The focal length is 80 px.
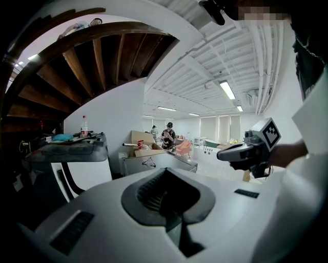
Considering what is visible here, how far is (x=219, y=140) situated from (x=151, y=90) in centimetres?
595.0

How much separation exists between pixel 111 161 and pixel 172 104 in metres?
4.18

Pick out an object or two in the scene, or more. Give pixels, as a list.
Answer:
- bottle [83,125]

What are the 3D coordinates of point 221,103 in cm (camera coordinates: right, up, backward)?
(310.2, 147.2, -346.8)

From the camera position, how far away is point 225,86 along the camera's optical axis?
1463 mm

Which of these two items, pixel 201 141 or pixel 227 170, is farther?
pixel 201 141

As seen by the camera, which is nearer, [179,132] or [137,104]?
[137,104]

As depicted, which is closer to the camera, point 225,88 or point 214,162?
point 225,88

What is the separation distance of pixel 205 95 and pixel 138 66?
2889 millimetres

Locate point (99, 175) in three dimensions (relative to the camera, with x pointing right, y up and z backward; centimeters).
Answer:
(-44.8, -31.0, -39.7)

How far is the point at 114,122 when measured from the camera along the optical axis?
1529 millimetres

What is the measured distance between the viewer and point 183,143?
4148mm

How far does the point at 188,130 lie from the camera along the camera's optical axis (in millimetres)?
7261

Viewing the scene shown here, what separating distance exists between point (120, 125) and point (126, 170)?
52.21 inches

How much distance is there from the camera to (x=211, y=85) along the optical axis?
75.04 inches

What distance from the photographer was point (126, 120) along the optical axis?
168.7 centimetres

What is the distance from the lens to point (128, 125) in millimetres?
1739

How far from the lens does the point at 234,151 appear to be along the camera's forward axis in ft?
0.52
